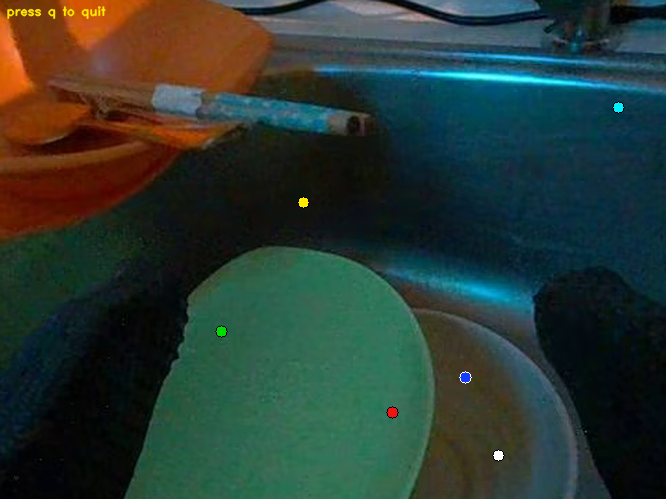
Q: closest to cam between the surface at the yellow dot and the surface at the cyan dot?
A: The surface at the cyan dot.
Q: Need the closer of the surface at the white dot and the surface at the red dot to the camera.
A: The surface at the red dot.
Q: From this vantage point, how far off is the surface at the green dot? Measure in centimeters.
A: About 32.3 cm.
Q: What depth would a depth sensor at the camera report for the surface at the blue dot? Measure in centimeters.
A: About 31.7 cm.
